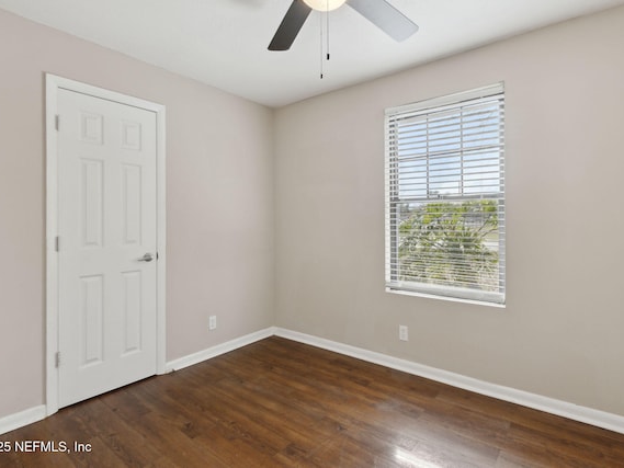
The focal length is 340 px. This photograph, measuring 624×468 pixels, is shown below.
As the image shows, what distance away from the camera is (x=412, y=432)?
6.64 feet

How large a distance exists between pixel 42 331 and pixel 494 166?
3.32 m

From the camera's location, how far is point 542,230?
2.25 m

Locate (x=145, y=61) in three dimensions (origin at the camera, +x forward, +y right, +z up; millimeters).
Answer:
(2770, -1345, 1394)

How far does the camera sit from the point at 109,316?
101 inches

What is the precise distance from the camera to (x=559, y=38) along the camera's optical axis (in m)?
2.16

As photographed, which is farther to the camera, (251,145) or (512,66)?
(251,145)

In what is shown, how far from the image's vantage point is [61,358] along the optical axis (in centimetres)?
233

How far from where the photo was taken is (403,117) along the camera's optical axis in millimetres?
2935

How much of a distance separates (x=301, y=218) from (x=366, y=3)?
7.38 ft

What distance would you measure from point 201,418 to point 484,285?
2.20 metres

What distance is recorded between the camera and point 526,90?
2.29 metres

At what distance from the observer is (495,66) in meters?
2.41

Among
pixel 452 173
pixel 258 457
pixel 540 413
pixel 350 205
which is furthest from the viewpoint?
pixel 350 205

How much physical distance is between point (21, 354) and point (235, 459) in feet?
5.00

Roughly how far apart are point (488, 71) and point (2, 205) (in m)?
3.35

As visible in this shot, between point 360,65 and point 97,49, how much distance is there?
198 cm

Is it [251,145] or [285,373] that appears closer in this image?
[285,373]

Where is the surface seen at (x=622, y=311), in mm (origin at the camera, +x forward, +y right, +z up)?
(1990, 1880, -471)

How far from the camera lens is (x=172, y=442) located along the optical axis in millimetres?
1980

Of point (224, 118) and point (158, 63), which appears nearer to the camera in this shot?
point (158, 63)

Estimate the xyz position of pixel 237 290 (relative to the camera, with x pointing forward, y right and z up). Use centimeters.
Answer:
(352, -77, -59)

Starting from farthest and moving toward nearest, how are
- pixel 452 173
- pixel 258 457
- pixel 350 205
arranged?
pixel 350 205 → pixel 452 173 → pixel 258 457
